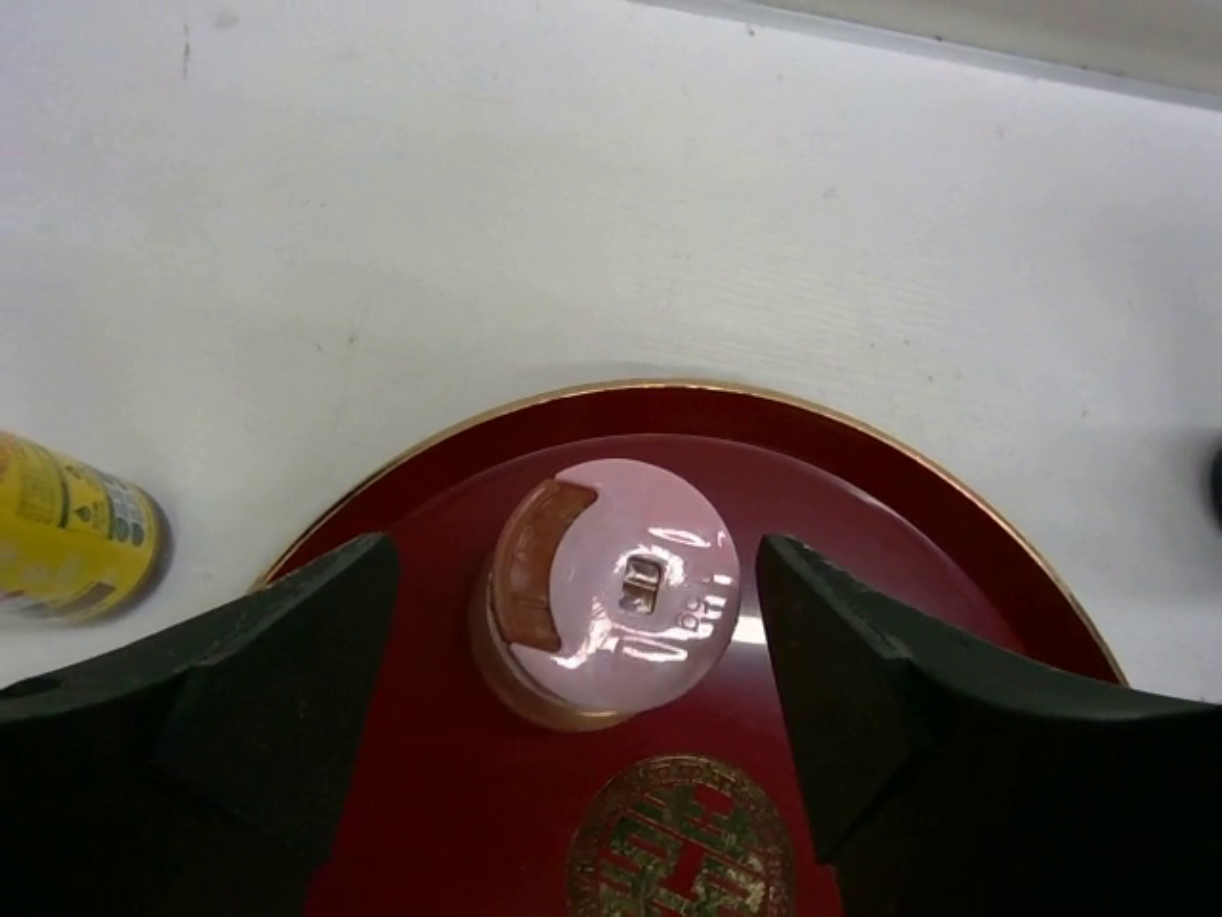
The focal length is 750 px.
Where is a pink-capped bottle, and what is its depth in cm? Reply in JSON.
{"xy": [604, 610], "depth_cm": 13.5}
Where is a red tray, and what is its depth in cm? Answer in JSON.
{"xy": [478, 812], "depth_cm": 22.0}
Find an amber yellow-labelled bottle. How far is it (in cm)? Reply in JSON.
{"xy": [83, 533], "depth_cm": 18.3}
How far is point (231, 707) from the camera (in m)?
0.084
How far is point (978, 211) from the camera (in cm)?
31.0
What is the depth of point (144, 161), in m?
0.266
